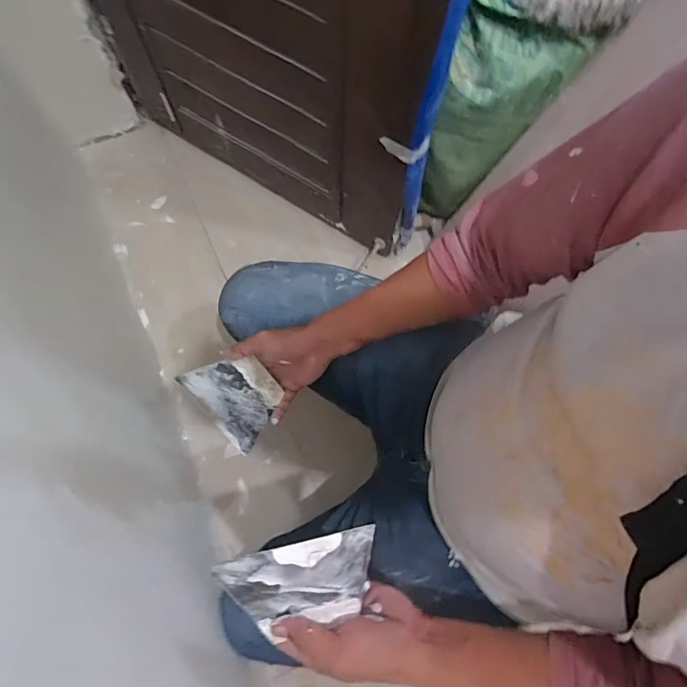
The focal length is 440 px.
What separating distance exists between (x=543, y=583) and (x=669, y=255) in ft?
1.001

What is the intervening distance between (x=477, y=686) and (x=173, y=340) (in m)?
0.762

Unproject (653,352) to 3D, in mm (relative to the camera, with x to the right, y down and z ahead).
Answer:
(182, 5, 259)

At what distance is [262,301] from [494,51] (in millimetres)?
510

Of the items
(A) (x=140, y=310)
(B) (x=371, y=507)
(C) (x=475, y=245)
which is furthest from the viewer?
(A) (x=140, y=310)

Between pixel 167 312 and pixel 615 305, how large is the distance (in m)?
0.841

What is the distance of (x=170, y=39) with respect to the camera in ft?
2.569

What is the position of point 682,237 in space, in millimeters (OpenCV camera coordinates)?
(182, -57, 237)

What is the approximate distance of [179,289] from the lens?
0.943 m

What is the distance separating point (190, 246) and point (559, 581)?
897mm

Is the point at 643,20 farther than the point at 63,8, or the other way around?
the point at 63,8

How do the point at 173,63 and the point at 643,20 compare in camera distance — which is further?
the point at 173,63

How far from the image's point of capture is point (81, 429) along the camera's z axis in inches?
24.62

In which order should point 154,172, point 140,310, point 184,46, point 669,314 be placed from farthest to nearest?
point 154,172 → point 140,310 → point 184,46 → point 669,314

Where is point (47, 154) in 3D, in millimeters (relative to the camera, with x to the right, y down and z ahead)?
(-600, -383, 895)

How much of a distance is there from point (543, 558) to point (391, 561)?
0.656ft

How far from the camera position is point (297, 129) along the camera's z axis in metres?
0.776

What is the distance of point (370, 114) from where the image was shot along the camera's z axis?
660 mm

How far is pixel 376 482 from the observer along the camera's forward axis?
0.559m

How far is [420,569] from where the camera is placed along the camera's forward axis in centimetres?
51.8

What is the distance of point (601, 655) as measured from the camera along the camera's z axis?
1.312ft

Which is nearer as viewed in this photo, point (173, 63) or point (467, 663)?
point (467, 663)

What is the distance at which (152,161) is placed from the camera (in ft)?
3.464
